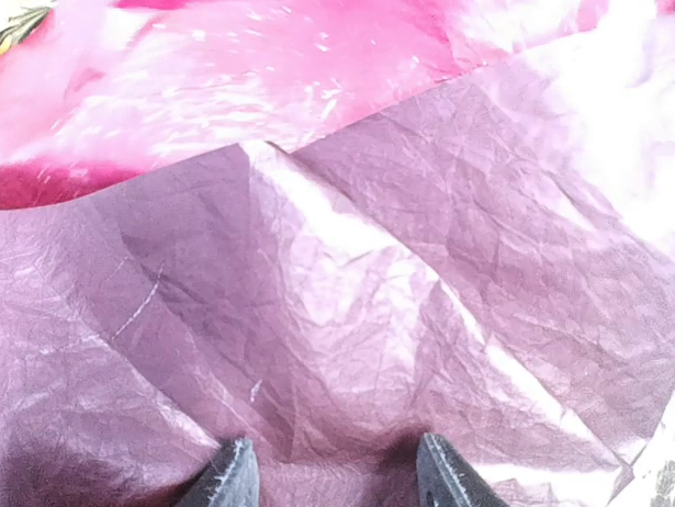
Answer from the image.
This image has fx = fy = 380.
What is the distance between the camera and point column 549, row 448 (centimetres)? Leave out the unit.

10.0

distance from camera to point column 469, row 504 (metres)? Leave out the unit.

0.058

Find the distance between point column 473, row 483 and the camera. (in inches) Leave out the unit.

2.6

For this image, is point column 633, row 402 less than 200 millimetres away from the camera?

yes

